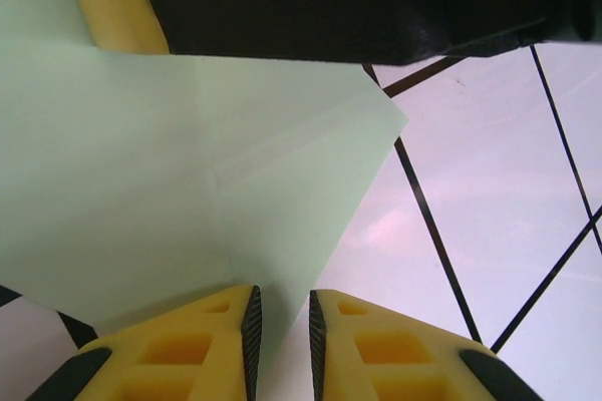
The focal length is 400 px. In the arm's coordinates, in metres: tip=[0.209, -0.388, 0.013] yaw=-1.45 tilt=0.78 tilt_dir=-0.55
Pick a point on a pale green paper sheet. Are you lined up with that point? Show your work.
Pale green paper sheet: pixel (132, 184)
Spot straight below the gripper: (270, 301)
Gap right in the image ≈ -0.034 m
Gap up in the image ≈ 0.028 m
Image right, in the arm's axes = (cos(yaw), sin(yaw)) = (cos(-1.45), sin(-1.45)) = (0.121, -0.993)
Image up, in the arm's axes = (-sin(yaw), cos(yaw)) = (0.993, 0.121)
Move = gap right * image right + gap up * image up = -0.034 * (0.121, -0.993) + 0.028 * (0.993, 0.121) = (0.024, 0.037) m
New position = tip + move = (0.209, -0.388) + (0.024, 0.037) = (0.233, -0.351) m
Length of the move = sqrt(0.024^2 + 0.037^2) = 0.044 m
Lined up (within 0.02 m)? 0.044 >= 0.02, so no
